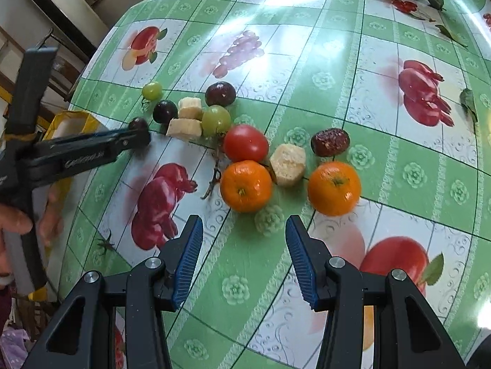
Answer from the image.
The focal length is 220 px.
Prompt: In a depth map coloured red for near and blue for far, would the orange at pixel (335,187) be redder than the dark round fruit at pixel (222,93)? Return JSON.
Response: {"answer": "yes"}

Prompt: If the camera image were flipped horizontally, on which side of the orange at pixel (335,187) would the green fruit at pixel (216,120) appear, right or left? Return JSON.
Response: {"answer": "right"}

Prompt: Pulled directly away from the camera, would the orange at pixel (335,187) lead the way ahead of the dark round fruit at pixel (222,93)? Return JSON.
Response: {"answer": "no"}

